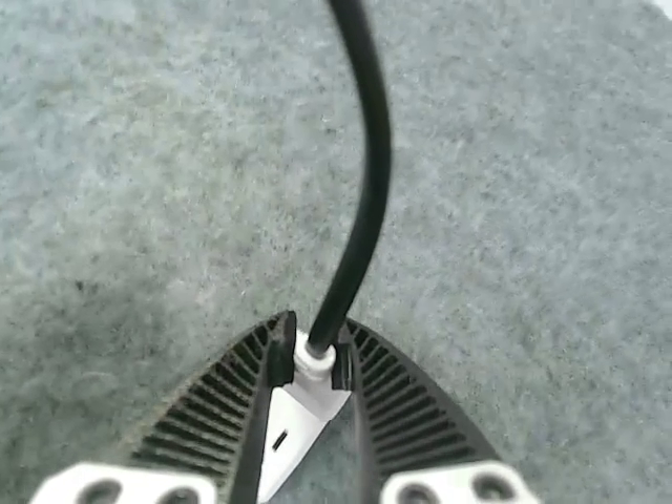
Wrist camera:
What's the camera's distance to the surface at [102, 211]? A rough figure will do.
Answer:
0.19 metres
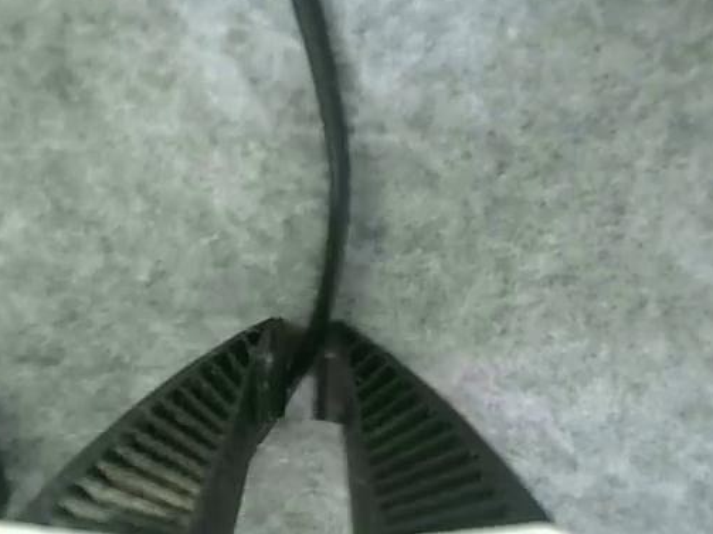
What's the camera's distance to the surface at [282, 40]? A rough figure will do.
Answer:
0.12 metres
